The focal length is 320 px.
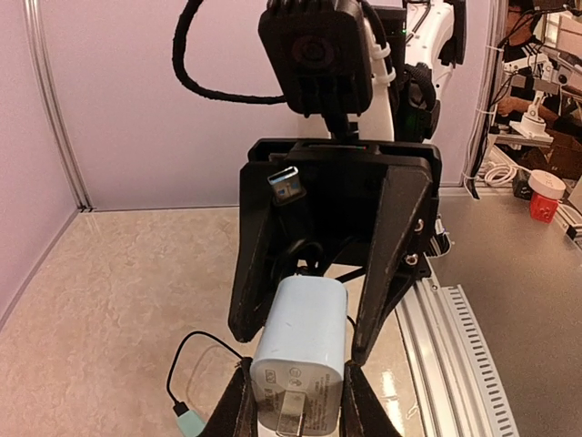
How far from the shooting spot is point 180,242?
23.77 inches

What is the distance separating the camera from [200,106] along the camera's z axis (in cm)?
64.3

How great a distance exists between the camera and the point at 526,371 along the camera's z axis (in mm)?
343

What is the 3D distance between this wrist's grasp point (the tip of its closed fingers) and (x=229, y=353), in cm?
35.7

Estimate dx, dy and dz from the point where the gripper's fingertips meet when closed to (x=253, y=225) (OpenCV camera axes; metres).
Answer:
(-0.017, -0.048, 0.037)

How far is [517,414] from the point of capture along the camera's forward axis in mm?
295

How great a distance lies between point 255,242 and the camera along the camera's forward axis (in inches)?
4.94

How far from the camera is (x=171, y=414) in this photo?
333 mm

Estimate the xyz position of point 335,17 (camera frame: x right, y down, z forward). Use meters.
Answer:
(0.014, -0.064, 0.088)

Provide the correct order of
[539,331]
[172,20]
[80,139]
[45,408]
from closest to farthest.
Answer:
[45,408], [539,331], [172,20], [80,139]

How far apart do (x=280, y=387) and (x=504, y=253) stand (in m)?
0.63

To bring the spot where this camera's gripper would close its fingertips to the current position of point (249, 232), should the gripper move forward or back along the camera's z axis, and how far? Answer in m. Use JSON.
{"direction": "forward", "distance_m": 0.036}

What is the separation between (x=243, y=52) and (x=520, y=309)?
700 millimetres

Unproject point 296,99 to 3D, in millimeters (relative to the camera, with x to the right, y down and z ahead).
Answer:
(2, -47, 121)

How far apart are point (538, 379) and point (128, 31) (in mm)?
962

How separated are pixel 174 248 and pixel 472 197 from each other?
0.69 meters

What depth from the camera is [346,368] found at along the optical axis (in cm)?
8.3

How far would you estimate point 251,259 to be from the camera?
12.3 centimetres

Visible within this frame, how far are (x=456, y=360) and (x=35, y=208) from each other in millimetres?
871

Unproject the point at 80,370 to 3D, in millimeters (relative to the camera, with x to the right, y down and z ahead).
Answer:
(-314, 224, 369)

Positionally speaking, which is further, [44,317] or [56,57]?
[56,57]

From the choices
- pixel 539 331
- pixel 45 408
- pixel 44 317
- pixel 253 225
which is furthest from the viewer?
pixel 44 317

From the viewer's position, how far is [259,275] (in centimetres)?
12.4

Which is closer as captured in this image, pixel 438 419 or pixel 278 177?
pixel 278 177

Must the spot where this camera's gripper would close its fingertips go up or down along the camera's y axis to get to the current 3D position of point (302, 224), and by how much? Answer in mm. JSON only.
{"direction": "up", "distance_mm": 48}

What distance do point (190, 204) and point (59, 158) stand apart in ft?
1.24

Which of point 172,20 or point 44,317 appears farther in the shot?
point 172,20
